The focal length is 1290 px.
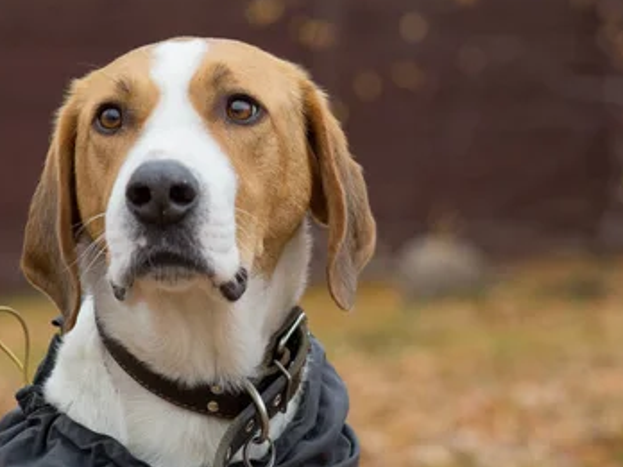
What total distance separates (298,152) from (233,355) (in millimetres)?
478

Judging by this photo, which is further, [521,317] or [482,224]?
[482,224]

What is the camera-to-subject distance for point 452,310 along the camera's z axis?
9.77 meters

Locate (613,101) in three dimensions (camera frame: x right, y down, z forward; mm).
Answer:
(2639, -1159, 11279)

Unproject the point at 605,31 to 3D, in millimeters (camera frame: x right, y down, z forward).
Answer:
(2576, -1769, 11261)

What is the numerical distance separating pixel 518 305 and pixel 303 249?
721cm

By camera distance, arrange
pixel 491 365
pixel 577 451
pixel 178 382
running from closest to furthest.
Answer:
pixel 178 382, pixel 577 451, pixel 491 365

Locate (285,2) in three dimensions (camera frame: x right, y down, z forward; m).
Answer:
(-0.22, -1.97, 11.00)

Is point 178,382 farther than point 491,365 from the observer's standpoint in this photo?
No

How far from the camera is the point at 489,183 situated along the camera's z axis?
442 inches

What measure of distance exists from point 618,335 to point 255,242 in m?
6.48

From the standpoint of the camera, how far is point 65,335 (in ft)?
9.22

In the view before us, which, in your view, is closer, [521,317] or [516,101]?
[521,317]

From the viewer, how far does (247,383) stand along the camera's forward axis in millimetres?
2604

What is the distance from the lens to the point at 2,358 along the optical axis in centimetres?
841

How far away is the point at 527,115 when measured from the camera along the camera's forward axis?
11.3 meters

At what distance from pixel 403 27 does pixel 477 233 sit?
1.90m

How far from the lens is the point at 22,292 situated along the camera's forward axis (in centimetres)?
1106

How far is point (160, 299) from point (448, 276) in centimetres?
767

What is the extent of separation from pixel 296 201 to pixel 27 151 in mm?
8443

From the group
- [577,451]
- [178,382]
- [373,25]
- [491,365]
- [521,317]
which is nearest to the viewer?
[178,382]

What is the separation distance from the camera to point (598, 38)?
445 inches

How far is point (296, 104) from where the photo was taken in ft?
9.46
